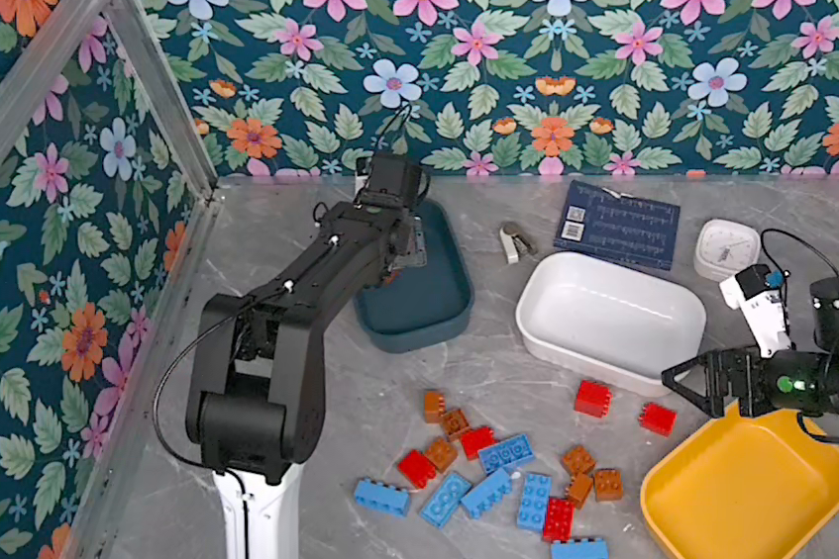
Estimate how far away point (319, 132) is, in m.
1.186
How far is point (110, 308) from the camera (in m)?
1.010
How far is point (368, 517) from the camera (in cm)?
87.4
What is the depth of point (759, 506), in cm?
88.1
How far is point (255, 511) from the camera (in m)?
0.587
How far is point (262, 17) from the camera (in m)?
1.017
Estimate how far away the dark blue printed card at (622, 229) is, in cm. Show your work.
Real size ≈ 19.0 cm
Edges: (562, 216), (681, 242)
Apparent size = √((681 - 562)² + (242 - 216)²) = 122 px
Focal length ≈ 730 px
Distance from the camera = focal length · real size / apparent size = 730 · 19.0 / 122 = 113.7 cm
